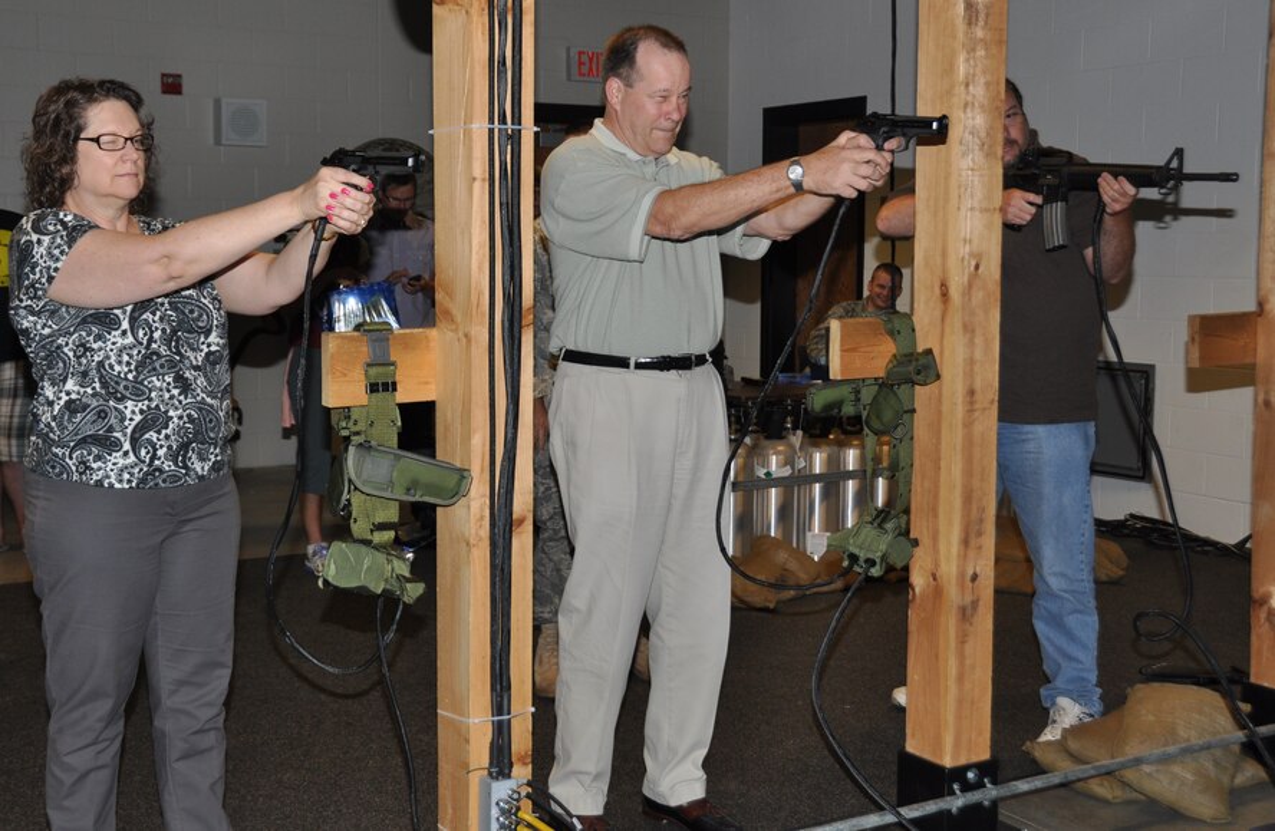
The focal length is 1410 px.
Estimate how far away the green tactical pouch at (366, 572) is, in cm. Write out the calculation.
Opposite edges: (323, 561), (425, 585)
True span ≈ 16.8 cm
Span in the image = √((425 - 323)² + (585 - 561)²) = 105 px
Distance = focal length × true span / span in the image = 1410 × 16.8 / 105 = 225.6 cm
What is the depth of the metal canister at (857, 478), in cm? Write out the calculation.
Opposite edges: (853, 435), (852, 525)
True span ≈ 37.7 cm
Span in the image = √((853 - 852)² + (525 - 435)²) = 90 px
Distance = focal length × true span / span in the image = 1410 × 37.7 / 90 = 590.6 cm
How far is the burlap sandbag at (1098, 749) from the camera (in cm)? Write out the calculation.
Opposite edges: (1097, 718), (1118, 803)
True span ≈ 21.7 cm
Span in the image = √((1118 - 1097)² + (803 - 718)²) = 88 px
Distance = focal length × true span / span in the image = 1410 × 21.7 / 88 = 347.7 cm
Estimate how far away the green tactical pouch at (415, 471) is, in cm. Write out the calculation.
Opposite edges: (345, 464), (469, 490)
True span ≈ 20.2 cm
Span in the image = √((469 - 345)² + (490 - 464)²) = 127 px
Distance = focal length × true span / span in the image = 1410 × 20.2 / 127 = 224.3 cm
